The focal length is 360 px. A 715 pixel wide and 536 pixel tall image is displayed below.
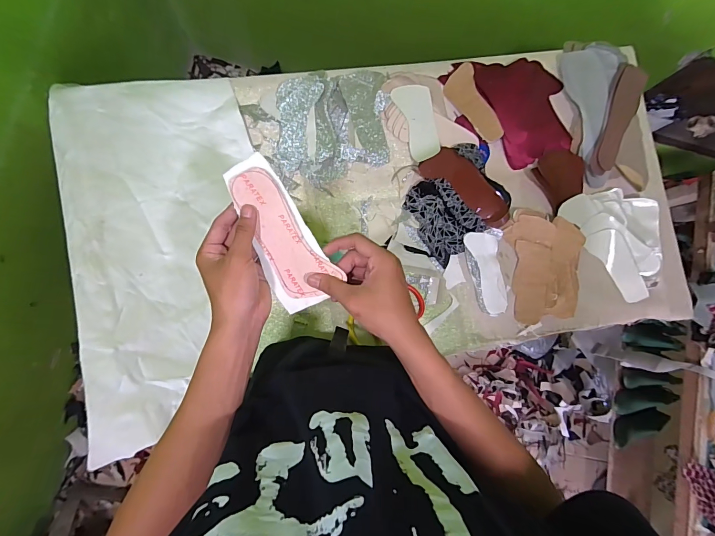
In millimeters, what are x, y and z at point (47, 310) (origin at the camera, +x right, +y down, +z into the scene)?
(-840, 114, 967)

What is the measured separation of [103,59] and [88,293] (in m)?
0.741

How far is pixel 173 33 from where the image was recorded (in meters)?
1.314

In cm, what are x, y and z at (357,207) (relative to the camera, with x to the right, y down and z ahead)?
(0.0, -12.0, 70.5)

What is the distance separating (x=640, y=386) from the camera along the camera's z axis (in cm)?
123.2

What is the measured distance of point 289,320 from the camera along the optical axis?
668 millimetres

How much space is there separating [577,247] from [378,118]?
0.469m

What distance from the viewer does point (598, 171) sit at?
744mm

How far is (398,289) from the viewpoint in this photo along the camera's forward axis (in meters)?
0.387

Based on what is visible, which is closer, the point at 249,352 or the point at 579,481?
the point at 249,352

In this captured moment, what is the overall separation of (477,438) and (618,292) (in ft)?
1.899

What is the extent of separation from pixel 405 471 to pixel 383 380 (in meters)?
0.122

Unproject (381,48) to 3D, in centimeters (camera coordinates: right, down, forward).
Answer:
(8.2, -76.7, 124.5)

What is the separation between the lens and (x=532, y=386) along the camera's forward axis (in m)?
1.501

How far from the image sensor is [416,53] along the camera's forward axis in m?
1.221

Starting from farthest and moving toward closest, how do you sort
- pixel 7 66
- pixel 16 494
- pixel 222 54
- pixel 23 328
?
1. pixel 222 54
2. pixel 16 494
3. pixel 23 328
4. pixel 7 66

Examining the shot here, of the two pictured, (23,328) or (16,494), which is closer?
(23,328)

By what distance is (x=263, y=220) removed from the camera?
40.0cm

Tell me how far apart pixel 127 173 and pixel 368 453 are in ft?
2.136

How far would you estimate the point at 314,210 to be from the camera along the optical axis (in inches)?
27.23

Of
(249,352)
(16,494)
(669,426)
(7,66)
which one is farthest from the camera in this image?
(669,426)

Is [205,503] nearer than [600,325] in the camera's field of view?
Yes

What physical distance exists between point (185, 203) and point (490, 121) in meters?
0.618
